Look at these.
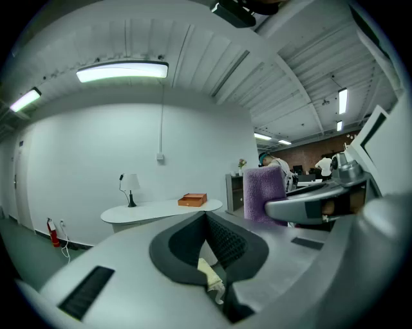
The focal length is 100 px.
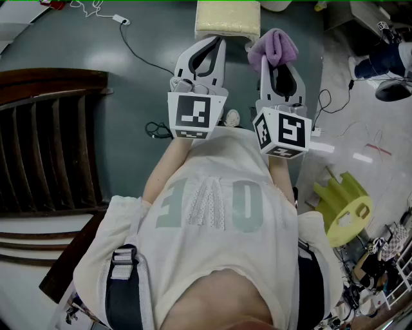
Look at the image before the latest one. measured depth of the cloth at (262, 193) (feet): 0.4
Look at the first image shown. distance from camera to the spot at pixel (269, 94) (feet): 5.3
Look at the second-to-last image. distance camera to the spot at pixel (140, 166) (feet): 3.7
